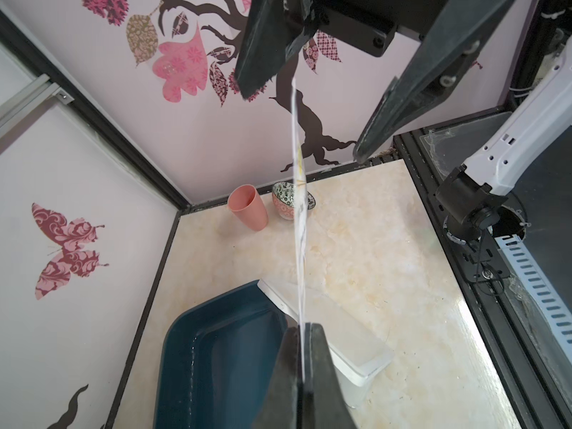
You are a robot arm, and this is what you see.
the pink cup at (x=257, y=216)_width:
71 mm
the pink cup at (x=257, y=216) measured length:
117 mm
